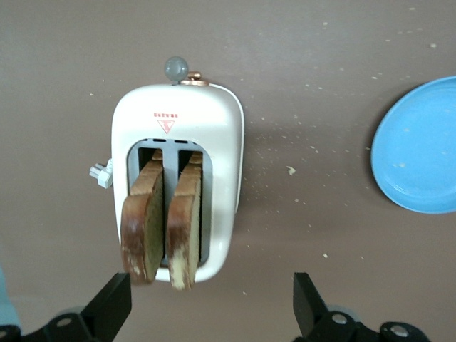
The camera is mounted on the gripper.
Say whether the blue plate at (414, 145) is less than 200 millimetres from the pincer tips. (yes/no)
No
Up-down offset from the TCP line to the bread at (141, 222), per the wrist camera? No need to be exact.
Up by 16 millimetres
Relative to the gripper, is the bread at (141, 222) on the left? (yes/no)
Yes
